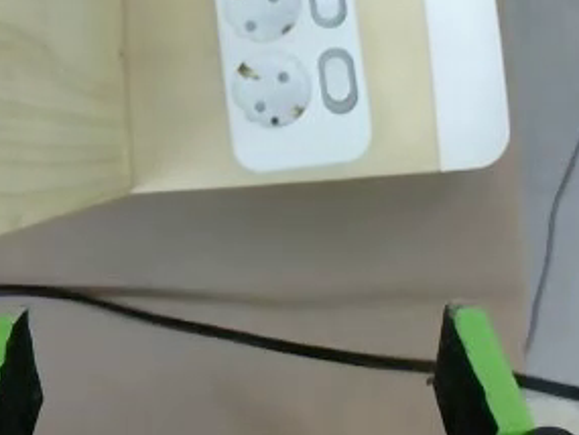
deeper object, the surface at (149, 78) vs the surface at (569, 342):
The surface at (569, 342).
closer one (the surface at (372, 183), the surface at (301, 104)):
The surface at (301, 104).
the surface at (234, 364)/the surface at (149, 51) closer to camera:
The surface at (149, 51).
